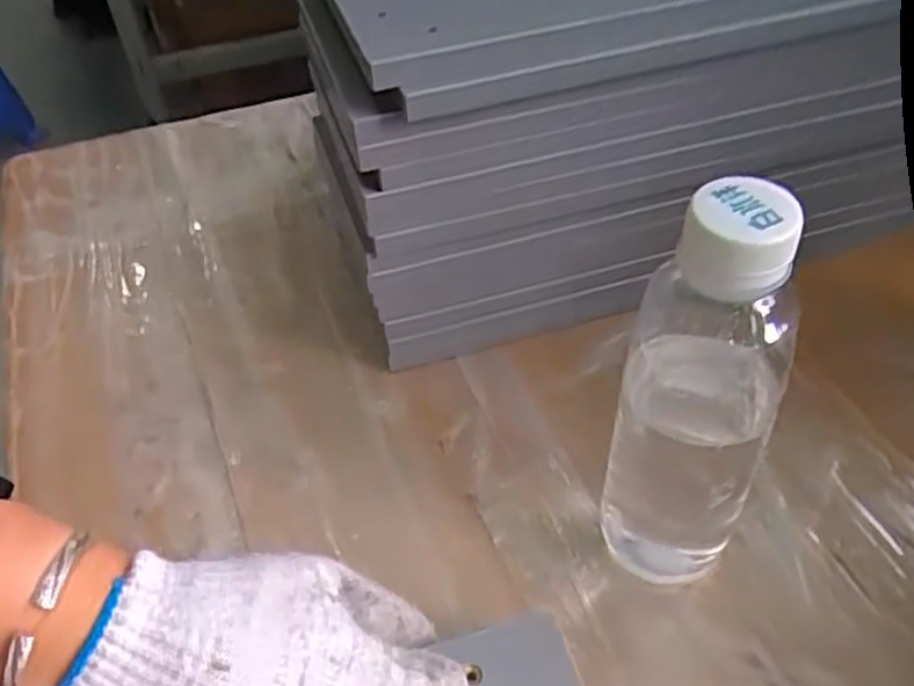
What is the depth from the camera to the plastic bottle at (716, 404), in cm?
28.7
